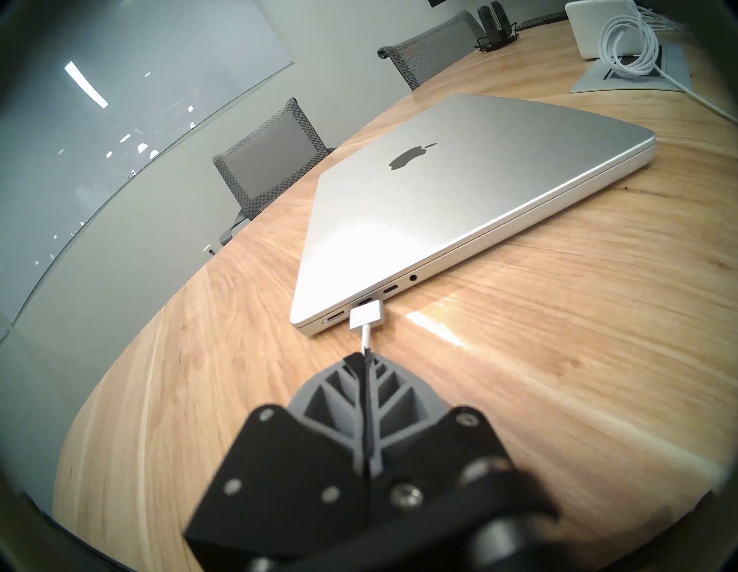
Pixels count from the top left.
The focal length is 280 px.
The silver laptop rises 20 millimeters from the table.
